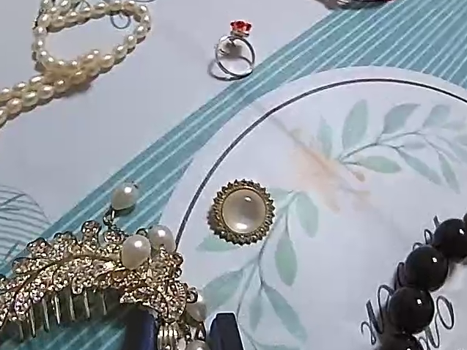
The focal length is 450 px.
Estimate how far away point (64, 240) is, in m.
0.131
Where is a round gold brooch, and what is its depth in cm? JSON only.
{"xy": [243, 212], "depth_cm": 14.1}
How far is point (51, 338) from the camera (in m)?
0.129
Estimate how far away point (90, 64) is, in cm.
15.5
